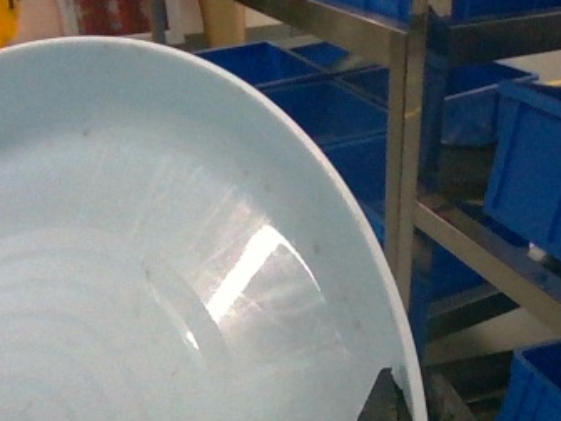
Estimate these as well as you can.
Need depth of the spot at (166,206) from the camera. 13.6 centimetres
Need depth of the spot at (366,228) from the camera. 9.6 centimetres
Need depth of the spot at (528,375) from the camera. 97.4 centimetres
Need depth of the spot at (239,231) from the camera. 12.6 centimetres
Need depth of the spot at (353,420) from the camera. 10.5 centimetres
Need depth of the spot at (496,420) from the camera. 105.6 centimetres
